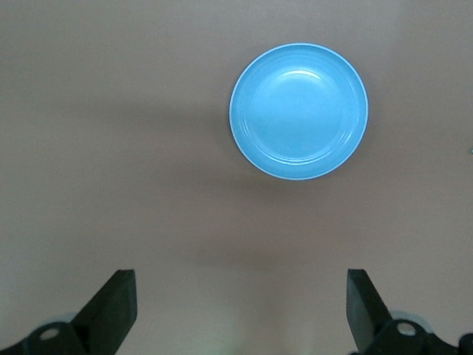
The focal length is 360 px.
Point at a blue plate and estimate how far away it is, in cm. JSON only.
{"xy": [297, 105], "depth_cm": 52.6}
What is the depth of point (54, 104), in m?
0.518
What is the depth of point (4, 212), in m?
0.560
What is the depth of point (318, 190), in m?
0.568
